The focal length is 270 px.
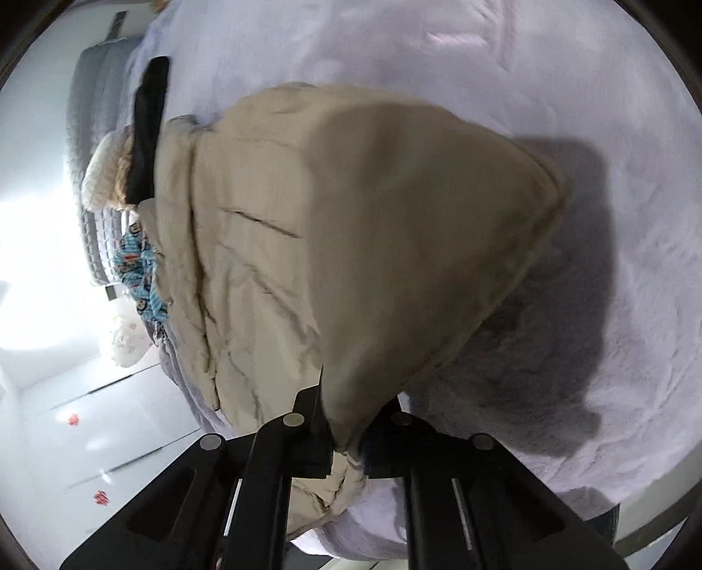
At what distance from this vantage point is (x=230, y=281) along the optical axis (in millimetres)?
222

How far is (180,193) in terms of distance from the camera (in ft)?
0.802

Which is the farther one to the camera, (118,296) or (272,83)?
(118,296)

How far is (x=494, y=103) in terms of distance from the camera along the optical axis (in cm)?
6.4

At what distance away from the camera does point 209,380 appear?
1.384ft

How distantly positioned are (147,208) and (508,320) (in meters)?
0.505

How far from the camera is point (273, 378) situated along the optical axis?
19.9cm

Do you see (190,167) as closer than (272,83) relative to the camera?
No

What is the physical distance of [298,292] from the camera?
151 millimetres

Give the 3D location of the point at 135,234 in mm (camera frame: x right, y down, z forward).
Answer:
(-730, -230, 711)

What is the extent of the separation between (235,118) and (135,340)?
2.205 meters

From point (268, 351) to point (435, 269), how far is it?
159mm

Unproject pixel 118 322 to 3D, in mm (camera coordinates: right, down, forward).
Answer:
(-1756, 166, 1540)

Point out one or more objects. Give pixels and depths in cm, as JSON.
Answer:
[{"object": "blue patterned cloth", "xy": [138, 272], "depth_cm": 72.6}, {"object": "black garment", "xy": [146, 131], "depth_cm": 41.8}]

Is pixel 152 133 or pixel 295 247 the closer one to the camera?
pixel 295 247

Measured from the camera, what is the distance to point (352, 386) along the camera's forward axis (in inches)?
2.99

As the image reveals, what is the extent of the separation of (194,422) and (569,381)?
7.197 feet

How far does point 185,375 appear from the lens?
78.9cm
